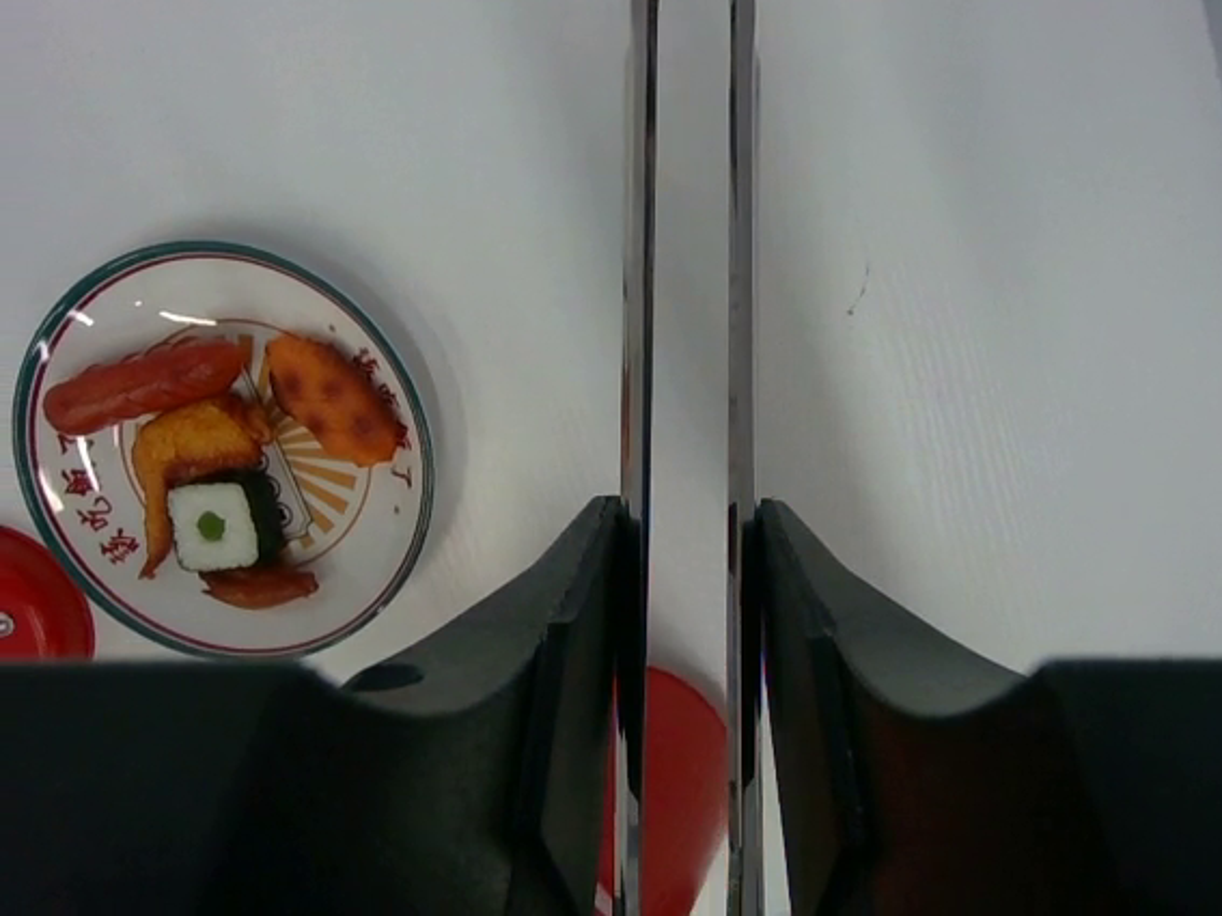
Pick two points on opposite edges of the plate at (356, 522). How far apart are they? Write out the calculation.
Real size ≈ 19.6 cm
Edge pixels: (16, 449), (429, 449)
Size in pixels = 429 - 16 = 413 px
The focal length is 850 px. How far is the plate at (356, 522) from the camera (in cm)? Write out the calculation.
Distance = focal length × real size / size in pixels = 850 × 19.6 / 413 = 40.3 cm
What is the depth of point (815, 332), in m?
0.383
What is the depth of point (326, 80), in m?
0.371
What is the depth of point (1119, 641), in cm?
40.4
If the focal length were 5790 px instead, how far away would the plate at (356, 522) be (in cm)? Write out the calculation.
Distance = focal length × real size / size in pixels = 5790 × 19.6 / 413 = 274.8 cm
